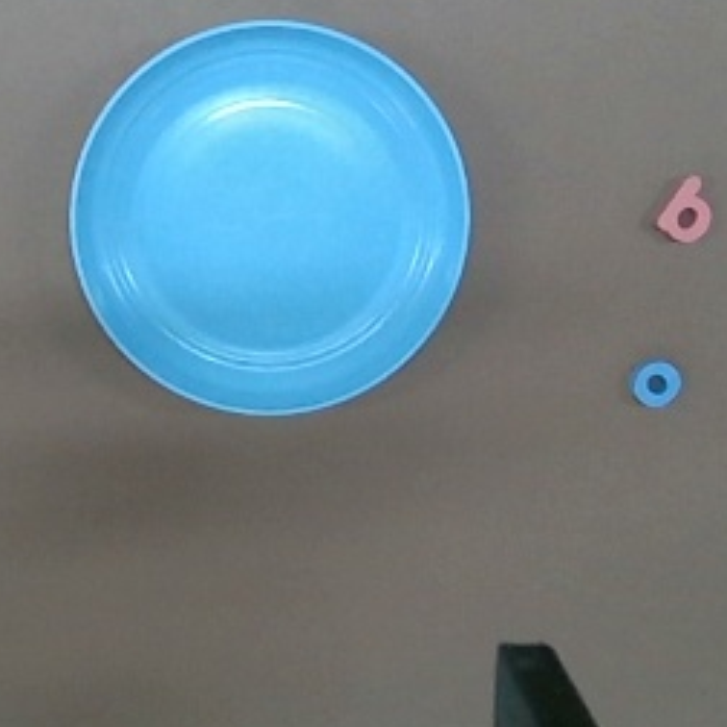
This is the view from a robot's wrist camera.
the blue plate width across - 20 centimetres
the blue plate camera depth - 57 centimetres
